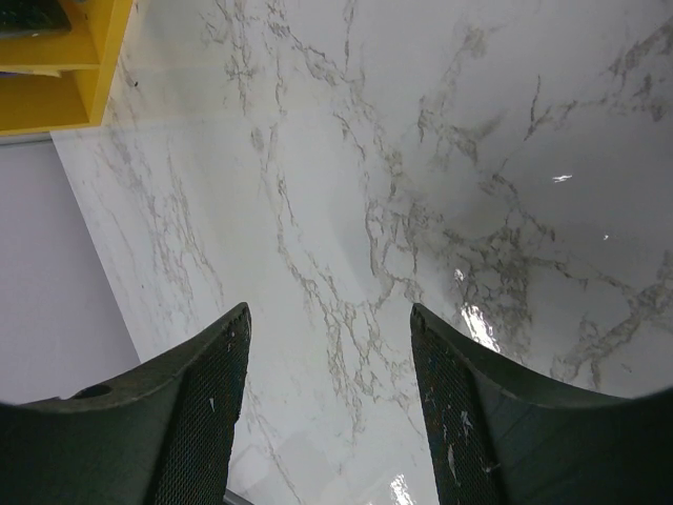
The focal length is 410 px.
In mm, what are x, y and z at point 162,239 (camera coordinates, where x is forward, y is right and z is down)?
(416, -175, -14)

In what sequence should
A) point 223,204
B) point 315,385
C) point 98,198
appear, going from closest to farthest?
point 315,385 < point 223,204 < point 98,198

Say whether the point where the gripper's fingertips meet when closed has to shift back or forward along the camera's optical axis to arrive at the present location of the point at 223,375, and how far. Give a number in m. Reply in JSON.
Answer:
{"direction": "back", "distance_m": 0.040}

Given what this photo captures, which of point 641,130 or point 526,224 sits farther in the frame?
point 526,224

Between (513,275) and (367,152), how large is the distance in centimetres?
7.3

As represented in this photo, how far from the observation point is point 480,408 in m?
0.077

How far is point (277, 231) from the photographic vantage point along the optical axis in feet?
0.781

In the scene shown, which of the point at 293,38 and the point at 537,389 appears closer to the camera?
the point at 537,389

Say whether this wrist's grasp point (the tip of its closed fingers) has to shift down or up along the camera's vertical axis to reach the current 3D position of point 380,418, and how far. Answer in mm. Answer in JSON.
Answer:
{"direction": "down", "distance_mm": 65}

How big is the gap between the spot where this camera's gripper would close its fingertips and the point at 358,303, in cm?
5.1

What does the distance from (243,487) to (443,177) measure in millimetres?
462

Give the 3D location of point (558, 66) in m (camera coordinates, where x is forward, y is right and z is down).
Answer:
(0.105, 0.058, -0.048)

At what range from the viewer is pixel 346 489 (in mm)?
269

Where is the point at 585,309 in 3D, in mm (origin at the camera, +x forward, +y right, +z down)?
(117, 72, 16)

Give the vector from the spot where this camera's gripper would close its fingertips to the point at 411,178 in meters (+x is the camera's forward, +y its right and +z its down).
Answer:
(0.003, 0.030, -0.048)

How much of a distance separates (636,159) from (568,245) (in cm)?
2.8

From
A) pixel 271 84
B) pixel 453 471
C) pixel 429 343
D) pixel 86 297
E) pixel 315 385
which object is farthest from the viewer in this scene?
pixel 86 297

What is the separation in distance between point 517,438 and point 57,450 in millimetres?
63

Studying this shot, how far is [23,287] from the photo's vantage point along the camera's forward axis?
75.7cm

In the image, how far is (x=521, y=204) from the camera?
0.123m

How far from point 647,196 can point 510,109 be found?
0.042m

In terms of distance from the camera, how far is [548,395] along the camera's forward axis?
6.9 cm

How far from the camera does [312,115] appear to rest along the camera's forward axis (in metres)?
0.183

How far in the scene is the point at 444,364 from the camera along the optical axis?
0.332ft

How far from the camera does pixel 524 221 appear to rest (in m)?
0.124

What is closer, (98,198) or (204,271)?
(204,271)

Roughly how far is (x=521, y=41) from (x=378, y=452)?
0.205 m
